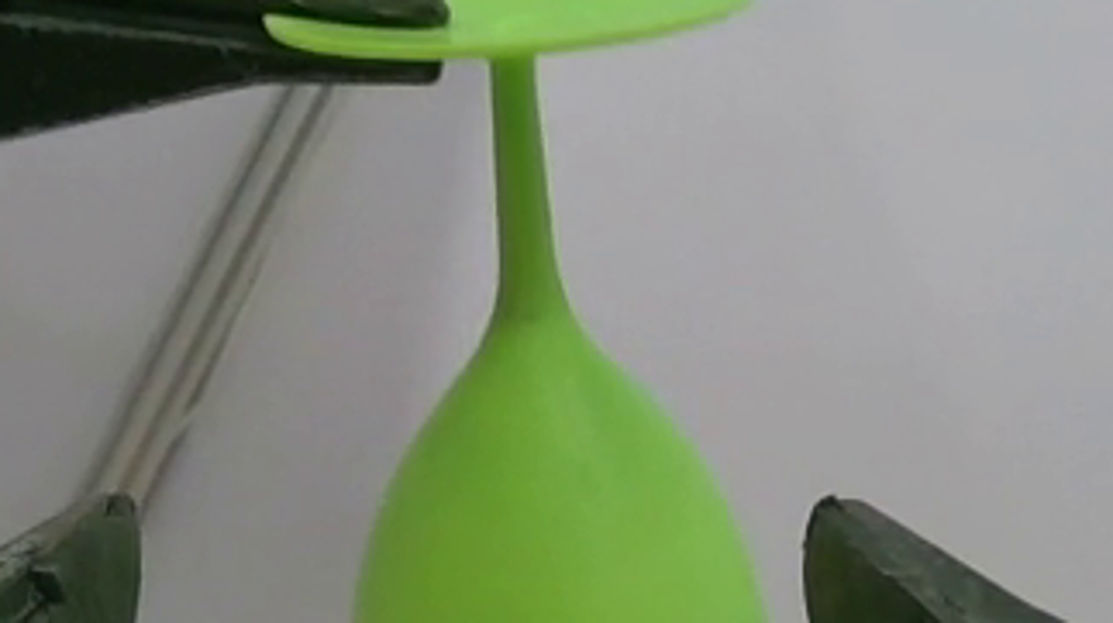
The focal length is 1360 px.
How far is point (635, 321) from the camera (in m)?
0.662
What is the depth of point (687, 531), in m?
0.228
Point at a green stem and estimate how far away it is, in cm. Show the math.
Pixel: (532, 290)
Edge pixels: (525, 59), (529, 314)
Size in the image = √((529 - 525)² + (314 - 59)²) = 255 px
True size ≈ 4.2 cm
Distance = focal length · true size / size in the image = 1360 · 4.2 / 255 = 22.4 cm
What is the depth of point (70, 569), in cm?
12.6
